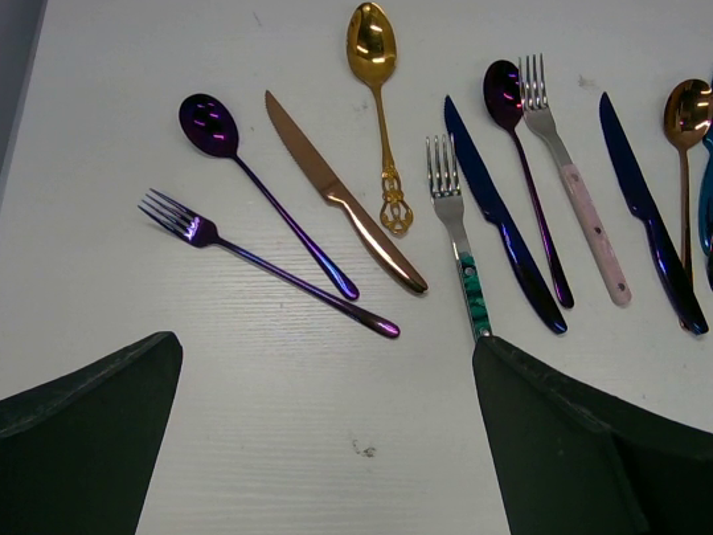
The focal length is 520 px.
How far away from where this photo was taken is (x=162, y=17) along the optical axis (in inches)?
18.21

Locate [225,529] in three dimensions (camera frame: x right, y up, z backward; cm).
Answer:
(-8.5, -17.0, -32.5)

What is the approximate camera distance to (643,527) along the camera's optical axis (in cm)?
6.5

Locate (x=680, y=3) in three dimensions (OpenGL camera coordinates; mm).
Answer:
(294, 240, -480)

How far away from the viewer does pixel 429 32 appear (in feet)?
1.521

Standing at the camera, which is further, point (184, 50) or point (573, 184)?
point (184, 50)

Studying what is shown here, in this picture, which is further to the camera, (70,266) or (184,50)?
(184,50)

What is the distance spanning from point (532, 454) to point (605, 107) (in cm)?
41.5

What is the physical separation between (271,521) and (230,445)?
0.056 metres

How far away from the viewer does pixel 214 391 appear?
35.5cm

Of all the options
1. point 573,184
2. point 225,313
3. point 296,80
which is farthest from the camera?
point 296,80

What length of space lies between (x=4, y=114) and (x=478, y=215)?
1.339 feet

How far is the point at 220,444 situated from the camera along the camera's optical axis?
1.124 feet

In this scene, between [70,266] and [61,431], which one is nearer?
[61,431]

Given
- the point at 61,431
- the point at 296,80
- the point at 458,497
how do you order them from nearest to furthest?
the point at 61,431 < the point at 458,497 < the point at 296,80

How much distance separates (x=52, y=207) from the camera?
39.8 centimetres

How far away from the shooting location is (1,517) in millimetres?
72

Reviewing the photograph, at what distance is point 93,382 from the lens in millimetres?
101

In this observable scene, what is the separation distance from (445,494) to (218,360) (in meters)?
0.179

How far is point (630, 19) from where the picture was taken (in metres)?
0.474

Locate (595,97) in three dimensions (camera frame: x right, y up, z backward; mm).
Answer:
(203, 144, -445)

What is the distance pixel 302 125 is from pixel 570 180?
0.718ft

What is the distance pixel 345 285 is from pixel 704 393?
264 mm
